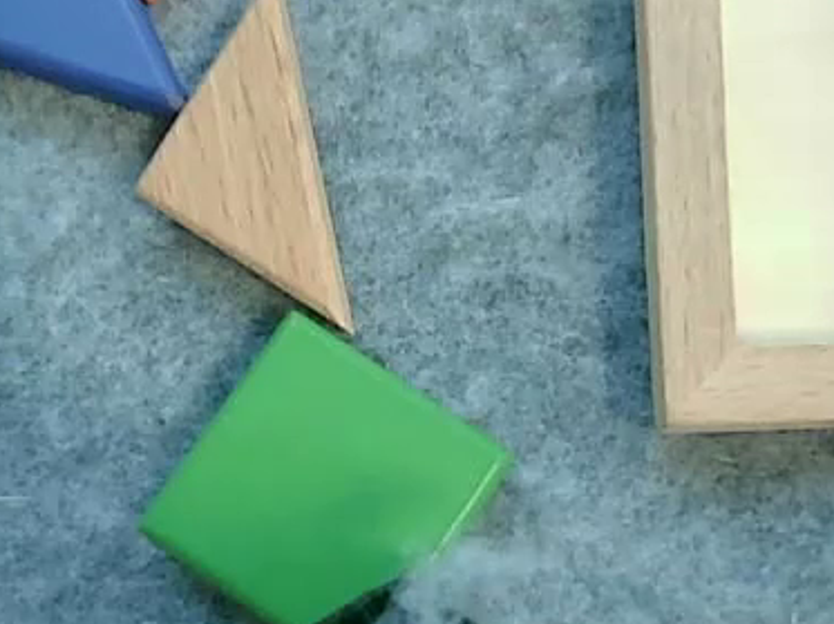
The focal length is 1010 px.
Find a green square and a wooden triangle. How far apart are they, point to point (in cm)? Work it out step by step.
Green square: pixel (323, 502), depth ≈ 12.9 cm
Wooden triangle: pixel (256, 159), depth ≈ 13.4 cm
Gap across the image ≈ 4.6 cm
Depth gap = 13.4 − 12.9 = 0.5 cm
Total distance = √(gap across the image² + depth gap²) = √(4.6² + 0.5²) = 4.6 cm
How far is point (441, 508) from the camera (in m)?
0.128
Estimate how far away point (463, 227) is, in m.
0.141
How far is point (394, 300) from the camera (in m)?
0.141
